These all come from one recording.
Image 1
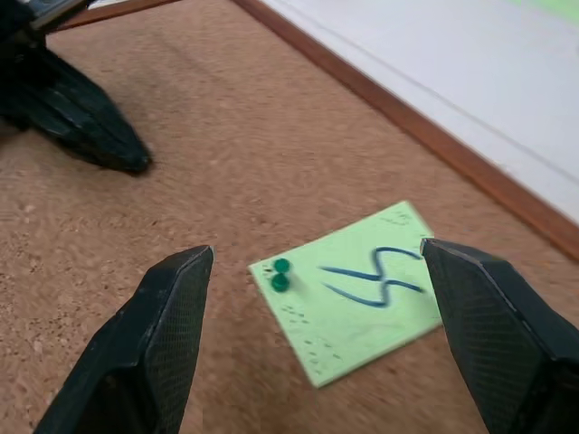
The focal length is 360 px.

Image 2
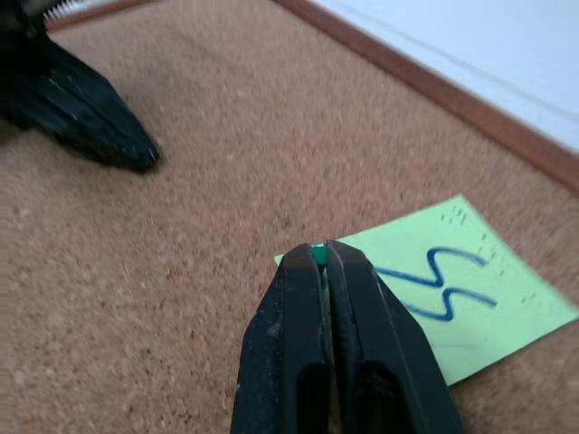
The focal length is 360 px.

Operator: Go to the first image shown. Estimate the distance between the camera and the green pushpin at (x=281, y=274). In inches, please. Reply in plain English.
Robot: Estimated at 5.4 inches.
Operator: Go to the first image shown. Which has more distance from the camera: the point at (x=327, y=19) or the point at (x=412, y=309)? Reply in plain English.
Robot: The point at (x=327, y=19) is further.
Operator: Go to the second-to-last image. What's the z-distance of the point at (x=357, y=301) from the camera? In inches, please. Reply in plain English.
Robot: It's about 5.3 inches away.
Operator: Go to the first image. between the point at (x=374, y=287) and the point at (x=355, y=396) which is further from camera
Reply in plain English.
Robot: The point at (x=374, y=287) is the more distant one.
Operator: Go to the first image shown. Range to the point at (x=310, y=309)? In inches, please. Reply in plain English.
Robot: Its depth is about 5.2 inches.
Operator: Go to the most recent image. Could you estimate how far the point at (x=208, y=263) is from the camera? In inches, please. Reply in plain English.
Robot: It's roughly 4.8 inches from the lens.
